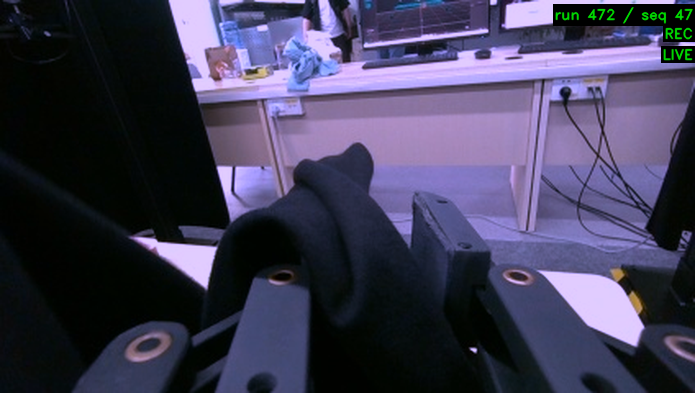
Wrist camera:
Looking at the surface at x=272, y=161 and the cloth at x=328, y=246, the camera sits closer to the cloth at x=328, y=246.
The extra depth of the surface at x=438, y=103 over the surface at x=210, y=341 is 139 cm.
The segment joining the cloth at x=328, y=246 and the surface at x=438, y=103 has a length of 149 cm.
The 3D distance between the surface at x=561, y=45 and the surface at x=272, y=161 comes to 141 cm.
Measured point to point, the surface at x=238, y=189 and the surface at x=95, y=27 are 137 cm apart.
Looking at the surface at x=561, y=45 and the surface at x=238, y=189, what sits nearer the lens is the surface at x=561, y=45.
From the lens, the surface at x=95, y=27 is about 127 cm away.
